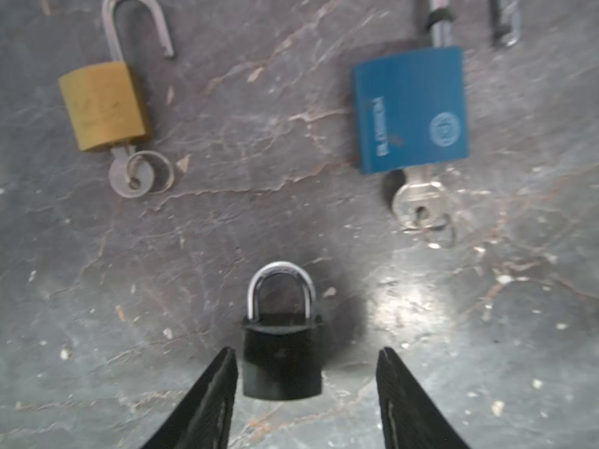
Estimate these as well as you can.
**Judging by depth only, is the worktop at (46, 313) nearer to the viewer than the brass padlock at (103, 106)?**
No

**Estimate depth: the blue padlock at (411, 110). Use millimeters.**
85 mm

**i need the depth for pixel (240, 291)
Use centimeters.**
11.1 cm

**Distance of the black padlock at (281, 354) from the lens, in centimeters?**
9.8 cm

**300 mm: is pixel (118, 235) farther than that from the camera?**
No

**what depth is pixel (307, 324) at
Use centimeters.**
10.1 cm

